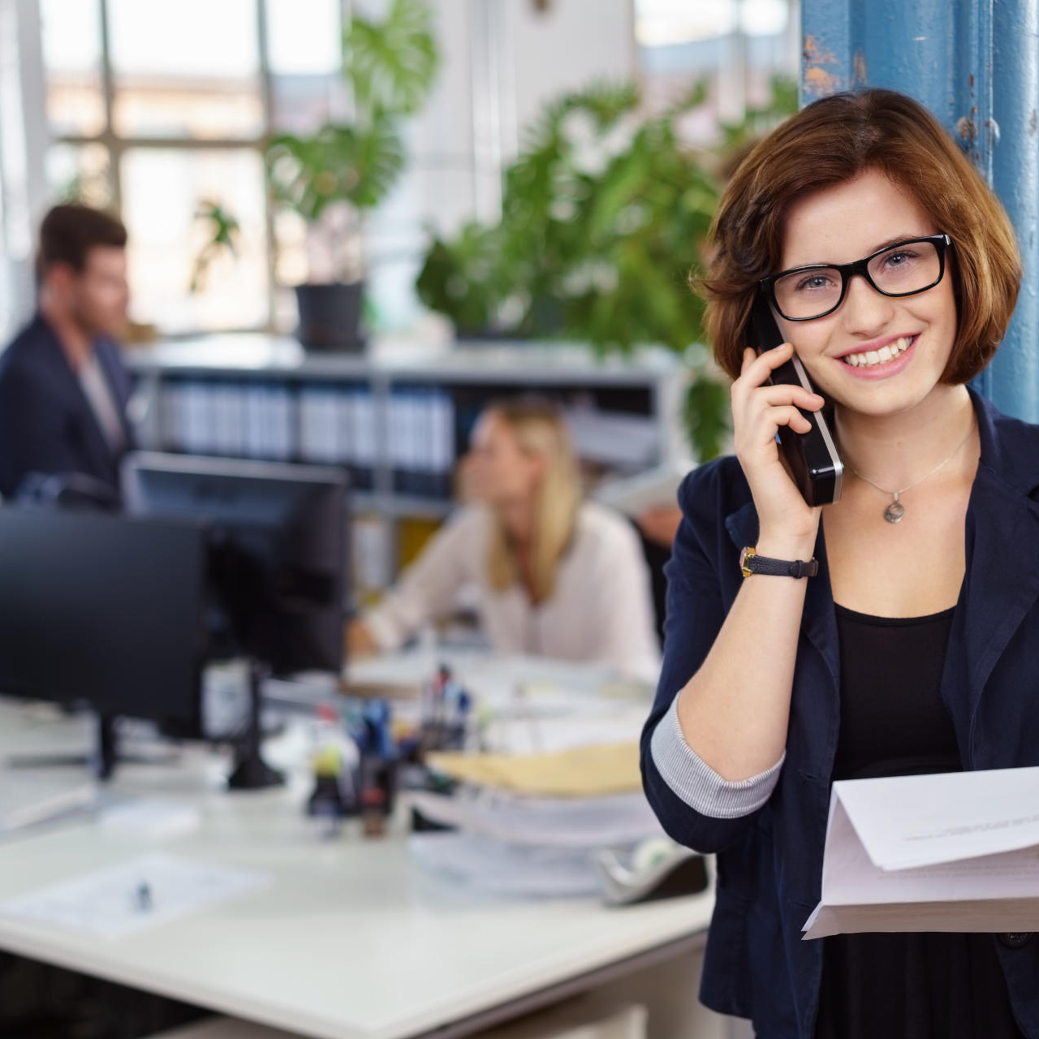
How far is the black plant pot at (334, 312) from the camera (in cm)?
489.8
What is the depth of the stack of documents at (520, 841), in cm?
214.3
